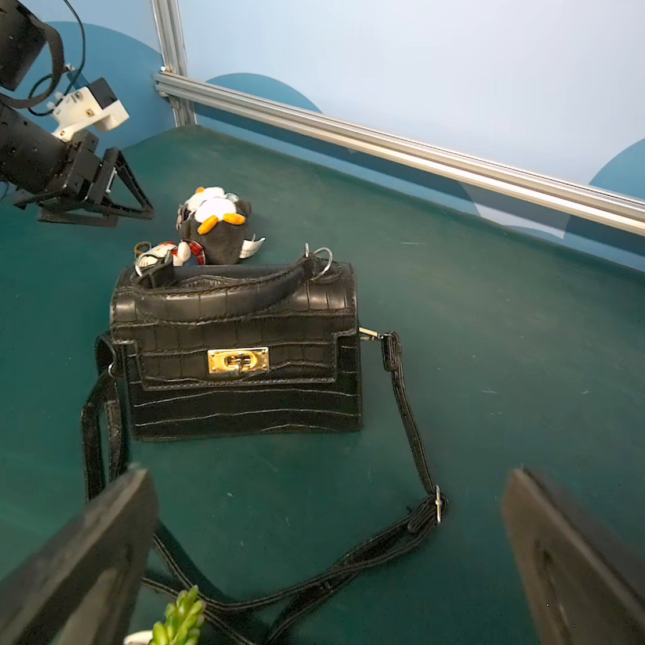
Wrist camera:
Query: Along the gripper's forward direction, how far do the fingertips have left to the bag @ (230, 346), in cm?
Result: approx. 17.8 centimeters
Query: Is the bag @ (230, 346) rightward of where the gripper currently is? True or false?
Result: false
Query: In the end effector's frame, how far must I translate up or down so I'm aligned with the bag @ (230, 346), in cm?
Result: down: 8.3 centimeters
